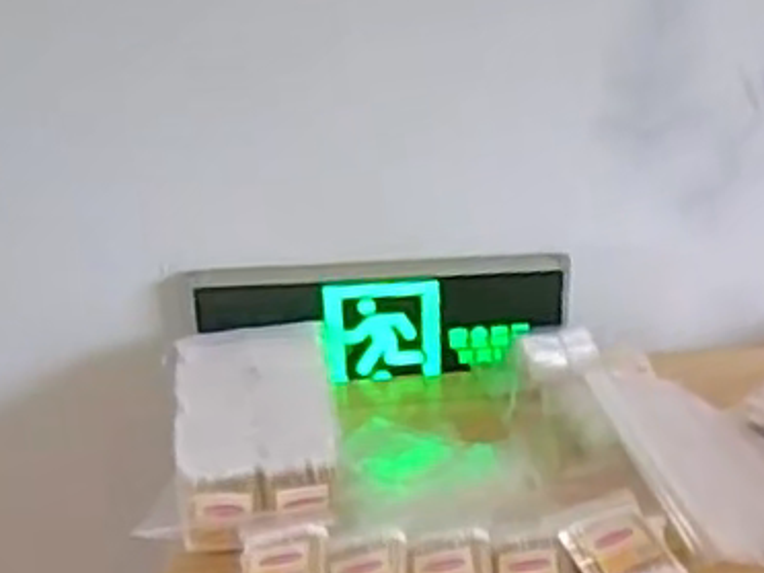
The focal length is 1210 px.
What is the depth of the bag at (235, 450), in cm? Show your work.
Edges: (235, 329), (235, 547)
Real size ≈ 17.2 cm
Apparent size = 547 − 329 = 218 px
Distance = focal length × real size ÷ apparent size = 1210 × 17.2 ÷ 218 = 95.5 cm
